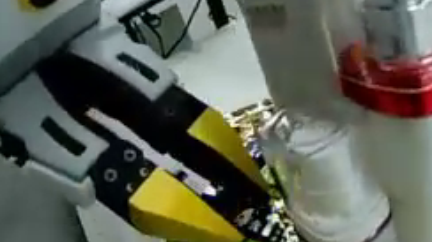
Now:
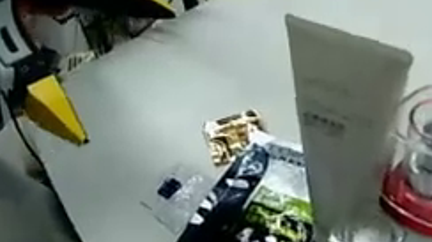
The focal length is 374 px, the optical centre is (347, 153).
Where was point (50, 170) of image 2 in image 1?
hidden
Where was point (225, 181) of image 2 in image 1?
hidden
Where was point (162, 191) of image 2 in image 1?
hidden
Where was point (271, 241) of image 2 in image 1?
[273, 219]
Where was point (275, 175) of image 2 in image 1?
hidden
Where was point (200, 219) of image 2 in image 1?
hidden
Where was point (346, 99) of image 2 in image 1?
out of view
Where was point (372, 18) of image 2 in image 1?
hidden
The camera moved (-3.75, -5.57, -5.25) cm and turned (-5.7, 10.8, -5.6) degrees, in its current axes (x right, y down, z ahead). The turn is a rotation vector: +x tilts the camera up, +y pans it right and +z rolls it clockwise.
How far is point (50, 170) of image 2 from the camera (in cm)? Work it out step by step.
Match in image 1: hidden, so can't triangulate
Estimated depth ≈ 34.1 cm
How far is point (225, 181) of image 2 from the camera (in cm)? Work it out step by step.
Match in image 1: hidden, so can't triangulate
Estimated depth ≈ 32.9 cm
